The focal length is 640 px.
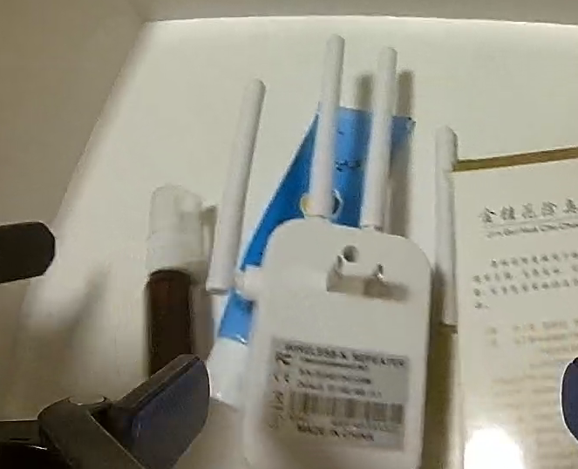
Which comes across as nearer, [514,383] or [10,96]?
[514,383]

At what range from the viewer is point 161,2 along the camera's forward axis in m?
0.35

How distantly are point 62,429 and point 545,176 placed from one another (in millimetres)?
176

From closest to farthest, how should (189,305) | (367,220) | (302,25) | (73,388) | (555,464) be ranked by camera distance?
(555,464) → (367,220) → (189,305) → (73,388) → (302,25)

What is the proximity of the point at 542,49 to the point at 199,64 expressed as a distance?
0.18 m

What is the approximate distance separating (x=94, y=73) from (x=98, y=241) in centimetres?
9.6

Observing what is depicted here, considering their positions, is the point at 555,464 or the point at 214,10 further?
the point at 214,10

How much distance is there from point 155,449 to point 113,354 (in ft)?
0.64

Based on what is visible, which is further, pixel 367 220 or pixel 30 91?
pixel 30 91

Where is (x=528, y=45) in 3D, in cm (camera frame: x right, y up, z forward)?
(10.6, 8.5, 27.0)

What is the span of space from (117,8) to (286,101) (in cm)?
12.6

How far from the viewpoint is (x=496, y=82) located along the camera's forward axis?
0.27 m

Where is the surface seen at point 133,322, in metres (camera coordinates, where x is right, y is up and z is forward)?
(-0.073, -0.040, 0.296)

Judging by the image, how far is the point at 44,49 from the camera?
313 millimetres

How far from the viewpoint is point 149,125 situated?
1.119 feet

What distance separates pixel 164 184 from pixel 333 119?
0.318 feet

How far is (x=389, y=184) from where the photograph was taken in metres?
0.26

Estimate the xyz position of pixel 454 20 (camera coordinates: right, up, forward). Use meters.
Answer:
(0.077, 0.101, 0.290)

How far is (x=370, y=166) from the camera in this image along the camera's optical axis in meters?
0.26

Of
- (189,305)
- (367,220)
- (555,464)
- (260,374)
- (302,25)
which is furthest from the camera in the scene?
(302,25)

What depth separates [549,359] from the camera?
184 millimetres

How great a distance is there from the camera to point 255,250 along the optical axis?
0.27m

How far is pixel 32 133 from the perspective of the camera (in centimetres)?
31.7
